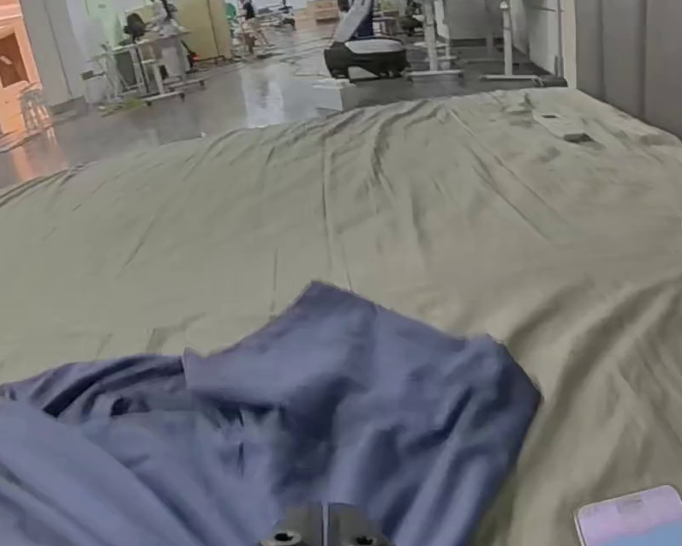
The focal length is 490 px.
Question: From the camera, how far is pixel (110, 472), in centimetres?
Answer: Measured from the camera, pixel (110, 472) is 26.9 cm away.

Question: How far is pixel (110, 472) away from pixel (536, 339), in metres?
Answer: As the crow flies, pixel (110, 472) to pixel (536, 339) is 0.326 m.

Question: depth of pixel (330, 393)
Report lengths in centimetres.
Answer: The camera is separated from pixel (330, 393) by 31.5 cm.

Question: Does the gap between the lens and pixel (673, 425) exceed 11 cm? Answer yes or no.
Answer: Yes

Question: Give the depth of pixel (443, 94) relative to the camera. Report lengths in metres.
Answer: From the lens, pixel (443, 94) is about 3.328 m away.

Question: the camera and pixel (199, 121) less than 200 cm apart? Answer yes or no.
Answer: No

